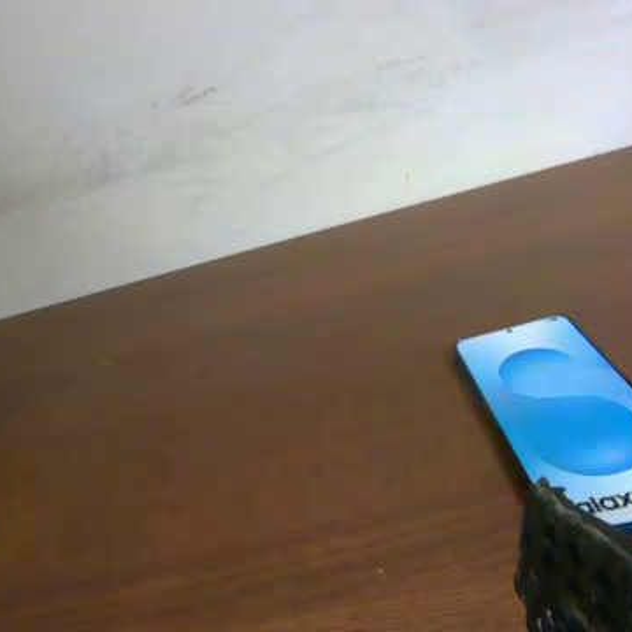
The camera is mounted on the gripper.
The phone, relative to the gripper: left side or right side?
From what I can see, right.
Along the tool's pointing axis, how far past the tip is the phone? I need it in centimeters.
Something like 15.9 cm.
